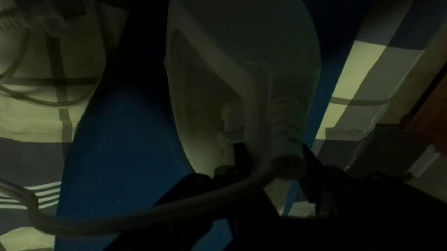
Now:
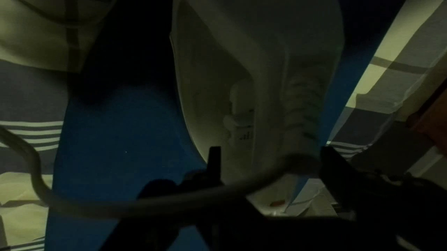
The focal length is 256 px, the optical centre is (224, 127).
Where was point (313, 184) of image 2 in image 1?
[300, 207]
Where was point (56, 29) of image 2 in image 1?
[49, 112]
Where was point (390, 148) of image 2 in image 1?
[387, 150]
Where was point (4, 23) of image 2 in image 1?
[6, 113]
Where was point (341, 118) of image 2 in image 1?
[314, 149]
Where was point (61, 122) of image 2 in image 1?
[60, 183]
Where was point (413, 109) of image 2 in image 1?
[405, 112]
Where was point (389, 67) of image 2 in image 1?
[349, 104]
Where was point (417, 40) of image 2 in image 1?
[369, 80]
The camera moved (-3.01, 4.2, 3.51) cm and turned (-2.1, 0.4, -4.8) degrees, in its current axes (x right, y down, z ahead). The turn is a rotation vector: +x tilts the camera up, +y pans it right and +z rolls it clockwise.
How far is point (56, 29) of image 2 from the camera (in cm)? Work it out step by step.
Same point in image 1: (49, 112)
Lens distortion: small
With the camera's turn undone = (49, 112) rotated by (2.1, -0.4, 4.8) degrees = (48, 88)
Disparity in y = 88 - 29 = 59 px
Pixels from centre = 88 - 127 = -39 px
Depth = (focal length * move down - pixels from centre * move ahead) / disparity = (256 * 4.2 - (-39) * 3.51) / 59 = (1075.2 - (-136.89)) / 59 = 1212.09 / 59 = 20.5 cm
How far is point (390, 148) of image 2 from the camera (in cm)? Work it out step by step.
Same point in image 1: (387, 150)
Lens distortion: small
With the camera's turn undone = (387, 150) rotated by (2.1, -0.4, 4.8) degrees = (382, 154)
Disparity in x = 382 - 390 = -8 px, too small to triangulate
Depth by eye ~ 166.3 cm
